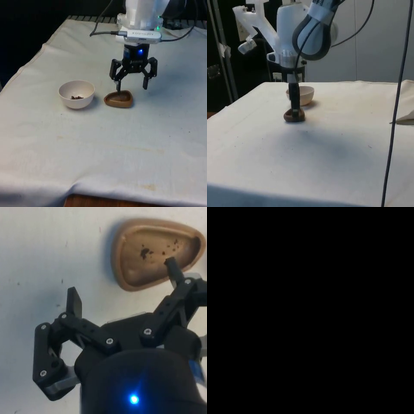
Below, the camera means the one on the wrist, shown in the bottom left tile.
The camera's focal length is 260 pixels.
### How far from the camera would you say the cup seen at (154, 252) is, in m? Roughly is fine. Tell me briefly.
Relative to the camera, the cup seen at (154, 252) sits at a depth of 0.28 m.

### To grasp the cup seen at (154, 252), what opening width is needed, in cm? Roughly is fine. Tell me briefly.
The cup seen at (154, 252) is approximately 7 cm in width.

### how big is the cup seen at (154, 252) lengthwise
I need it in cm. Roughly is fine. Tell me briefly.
From one end to the other, the cup seen at (154, 252) is roughly 10 cm.

